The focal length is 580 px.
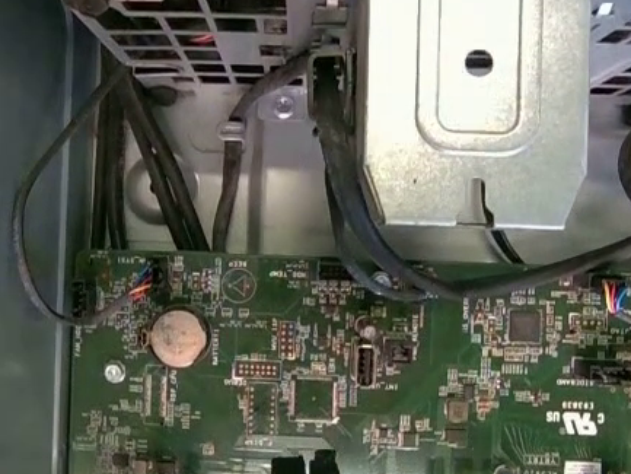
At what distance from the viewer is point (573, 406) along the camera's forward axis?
0.691 feet

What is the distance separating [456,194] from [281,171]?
0.10 m

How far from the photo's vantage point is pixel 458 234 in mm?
224

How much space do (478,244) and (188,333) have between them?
113mm

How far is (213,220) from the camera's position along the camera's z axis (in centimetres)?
22.2

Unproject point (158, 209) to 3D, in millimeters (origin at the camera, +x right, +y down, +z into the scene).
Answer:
(-61, -11, 221)

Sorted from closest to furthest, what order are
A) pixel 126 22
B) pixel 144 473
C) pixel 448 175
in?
1. pixel 448 175
2. pixel 126 22
3. pixel 144 473

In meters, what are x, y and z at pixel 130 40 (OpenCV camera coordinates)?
(-0.055, -0.058, 0.167)

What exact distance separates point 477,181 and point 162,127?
0.456 feet

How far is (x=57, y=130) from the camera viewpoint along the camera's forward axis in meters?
0.19

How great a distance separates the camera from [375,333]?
19.8cm

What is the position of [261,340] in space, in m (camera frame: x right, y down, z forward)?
(-0.020, 0.037, 0.207)

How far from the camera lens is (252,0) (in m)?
0.14

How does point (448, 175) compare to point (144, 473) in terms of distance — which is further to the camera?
point (144, 473)

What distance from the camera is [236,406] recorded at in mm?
206

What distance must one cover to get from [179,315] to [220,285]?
0.02 meters

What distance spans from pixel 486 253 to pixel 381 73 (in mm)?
116

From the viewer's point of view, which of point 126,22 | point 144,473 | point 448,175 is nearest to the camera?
point 448,175

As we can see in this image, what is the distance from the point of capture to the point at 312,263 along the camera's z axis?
0.21m

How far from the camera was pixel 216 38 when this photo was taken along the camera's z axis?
16.6 centimetres

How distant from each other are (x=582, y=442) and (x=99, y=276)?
0.18 m

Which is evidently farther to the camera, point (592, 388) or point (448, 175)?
point (592, 388)

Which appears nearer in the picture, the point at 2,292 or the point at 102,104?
the point at 2,292
